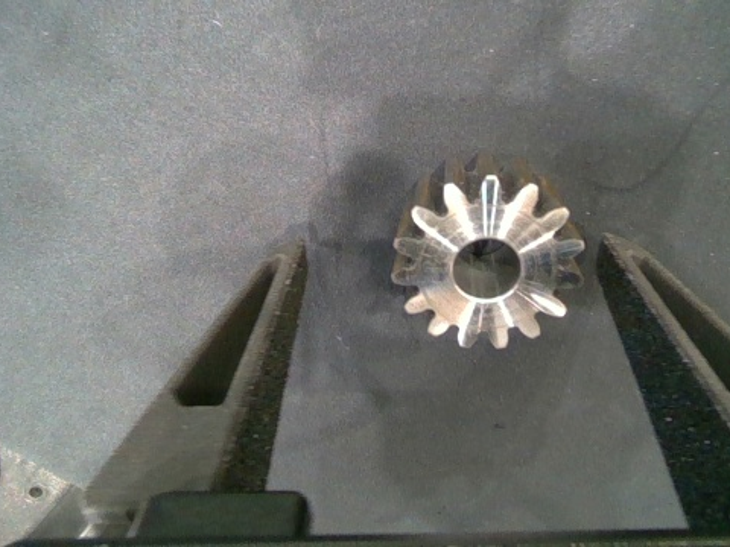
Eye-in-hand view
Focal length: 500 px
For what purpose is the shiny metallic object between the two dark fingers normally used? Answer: It is normally used to transmit rotational motion and torque between parts of a machine.
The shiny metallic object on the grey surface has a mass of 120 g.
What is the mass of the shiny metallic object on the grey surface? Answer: 120 g
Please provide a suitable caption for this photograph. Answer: A metal gear rests on a grey surface between the open fingers of a gripper.
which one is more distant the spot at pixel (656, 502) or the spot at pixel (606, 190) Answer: the spot at pixel (656, 502)
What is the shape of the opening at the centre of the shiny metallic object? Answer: The opening is circular.
